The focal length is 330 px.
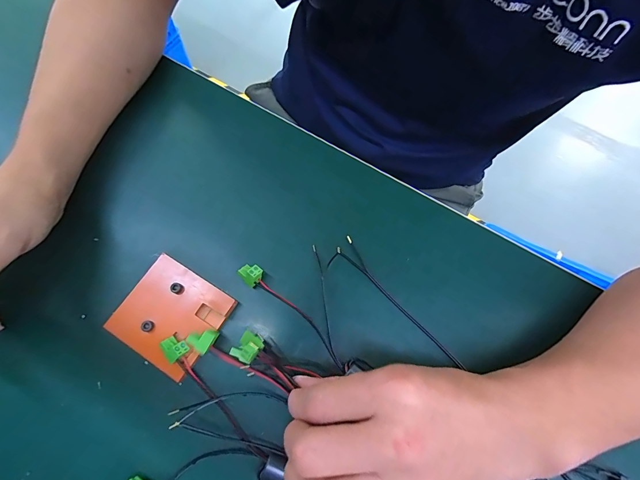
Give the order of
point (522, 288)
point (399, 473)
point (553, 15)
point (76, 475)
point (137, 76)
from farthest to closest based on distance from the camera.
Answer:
1. point (137, 76)
2. point (522, 288)
3. point (76, 475)
4. point (553, 15)
5. point (399, 473)

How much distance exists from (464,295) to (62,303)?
0.338m

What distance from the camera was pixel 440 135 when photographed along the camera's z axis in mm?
353

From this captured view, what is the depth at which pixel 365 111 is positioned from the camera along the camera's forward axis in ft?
1.183

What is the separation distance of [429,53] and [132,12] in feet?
0.896

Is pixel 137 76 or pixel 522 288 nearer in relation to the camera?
pixel 522 288

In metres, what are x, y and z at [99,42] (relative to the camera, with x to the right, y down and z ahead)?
(-0.194, -0.173, 0.287)

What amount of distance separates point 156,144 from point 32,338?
199mm

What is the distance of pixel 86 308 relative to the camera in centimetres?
27.3

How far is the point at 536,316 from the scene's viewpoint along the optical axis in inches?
10.59

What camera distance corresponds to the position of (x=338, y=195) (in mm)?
322

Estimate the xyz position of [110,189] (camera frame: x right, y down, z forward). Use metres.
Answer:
(-0.195, -0.047, 0.306)

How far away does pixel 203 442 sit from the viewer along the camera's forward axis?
239 millimetres

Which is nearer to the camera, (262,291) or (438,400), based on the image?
(438,400)

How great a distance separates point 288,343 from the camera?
0.265 meters

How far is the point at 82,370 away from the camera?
10.05 inches

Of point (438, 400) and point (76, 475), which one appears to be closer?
point (438, 400)

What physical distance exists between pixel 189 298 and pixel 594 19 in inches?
12.26

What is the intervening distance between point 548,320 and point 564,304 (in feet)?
0.080

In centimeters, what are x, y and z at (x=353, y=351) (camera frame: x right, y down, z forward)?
(2.7, 8.9, 25.9)

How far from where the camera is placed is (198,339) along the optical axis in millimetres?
245

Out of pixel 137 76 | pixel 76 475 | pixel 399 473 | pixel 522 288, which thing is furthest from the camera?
pixel 137 76

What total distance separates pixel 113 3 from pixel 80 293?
257mm
